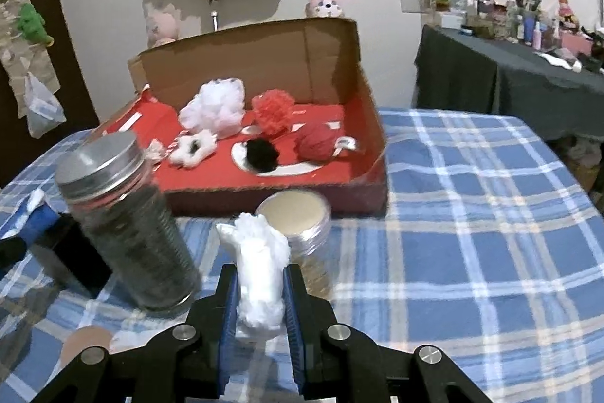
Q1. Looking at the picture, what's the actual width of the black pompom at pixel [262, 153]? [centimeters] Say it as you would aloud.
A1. three centimetres

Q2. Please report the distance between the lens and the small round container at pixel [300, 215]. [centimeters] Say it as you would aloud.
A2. fifteen centimetres

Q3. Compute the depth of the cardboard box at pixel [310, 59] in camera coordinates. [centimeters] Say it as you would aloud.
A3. forty-one centimetres

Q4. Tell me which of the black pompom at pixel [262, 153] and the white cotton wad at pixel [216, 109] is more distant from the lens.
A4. the white cotton wad

